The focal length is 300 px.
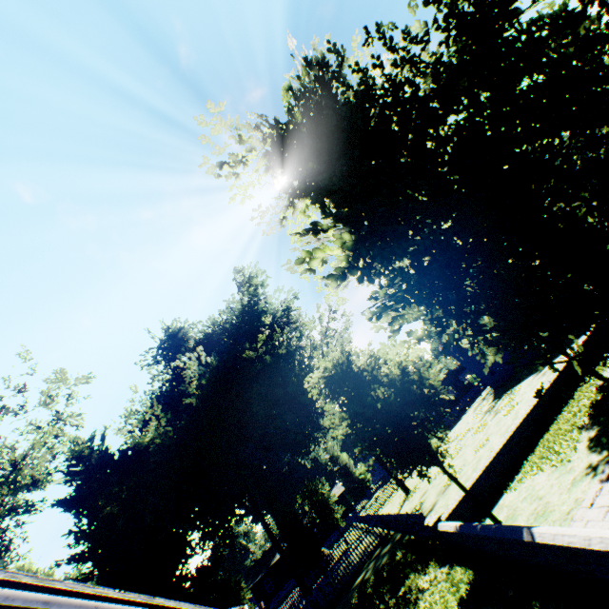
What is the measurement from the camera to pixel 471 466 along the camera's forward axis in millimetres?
17031

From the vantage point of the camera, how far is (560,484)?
26.8ft

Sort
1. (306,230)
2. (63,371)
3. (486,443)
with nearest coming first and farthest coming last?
(306,230) < (486,443) < (63,371)

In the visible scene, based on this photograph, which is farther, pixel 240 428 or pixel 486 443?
pixel 240 428

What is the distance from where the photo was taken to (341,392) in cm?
1141

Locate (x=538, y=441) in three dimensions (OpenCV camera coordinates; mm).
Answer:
(8978, 5248, 11703)

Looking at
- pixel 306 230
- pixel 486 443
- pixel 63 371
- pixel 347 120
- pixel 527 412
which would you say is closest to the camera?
pixel 306 230

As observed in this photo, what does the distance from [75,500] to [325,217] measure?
36.9 meters

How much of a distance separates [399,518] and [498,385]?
24928mm

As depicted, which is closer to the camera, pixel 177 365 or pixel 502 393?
pixel 502 393

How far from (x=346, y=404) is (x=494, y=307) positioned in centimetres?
808

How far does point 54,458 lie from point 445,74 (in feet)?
104

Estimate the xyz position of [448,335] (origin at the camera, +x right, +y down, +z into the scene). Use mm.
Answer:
(1739, 373, 3674)

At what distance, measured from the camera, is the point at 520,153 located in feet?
11.3

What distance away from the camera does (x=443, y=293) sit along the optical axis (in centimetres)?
388

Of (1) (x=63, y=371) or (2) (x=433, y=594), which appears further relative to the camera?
(1) (x=63, y=371)

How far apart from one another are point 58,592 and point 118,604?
3.25ft

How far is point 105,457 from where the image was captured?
2958cm

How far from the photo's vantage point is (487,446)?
57.5 ft

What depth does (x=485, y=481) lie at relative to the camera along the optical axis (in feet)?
37.7

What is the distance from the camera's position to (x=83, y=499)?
27609mm

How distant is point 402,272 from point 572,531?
506cm

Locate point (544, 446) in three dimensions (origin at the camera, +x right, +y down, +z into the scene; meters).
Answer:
(8.59, 5.09, 10.89)
